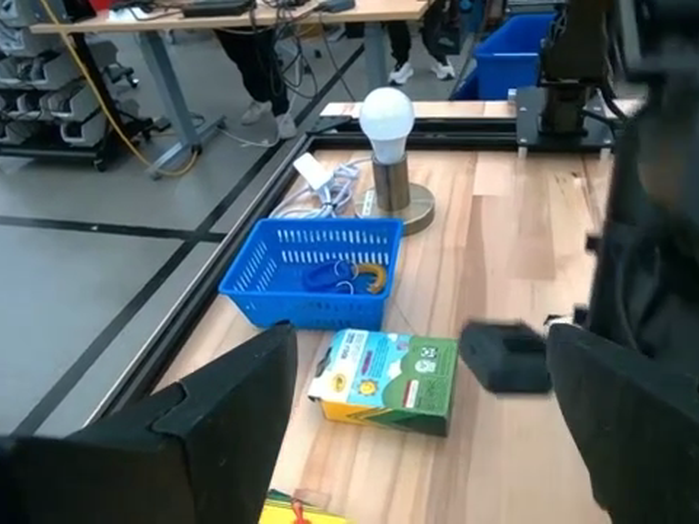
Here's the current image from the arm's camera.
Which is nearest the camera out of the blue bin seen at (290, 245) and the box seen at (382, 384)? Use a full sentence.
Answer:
In the depth comparison of the blue bin seen at (290, 245) and the box seen at (382, 384), the closer one is the box.
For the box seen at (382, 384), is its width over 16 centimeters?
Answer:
No
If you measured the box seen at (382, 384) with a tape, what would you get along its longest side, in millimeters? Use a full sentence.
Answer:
The longest measurement of the box seen at (382, 384) is around 106 millimeters.
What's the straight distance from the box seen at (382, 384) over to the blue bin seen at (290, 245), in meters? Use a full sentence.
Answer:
The distance separating the box seen at (382, 384) and the blue bin seen at (290, 245) is roughly 0.209 meters.
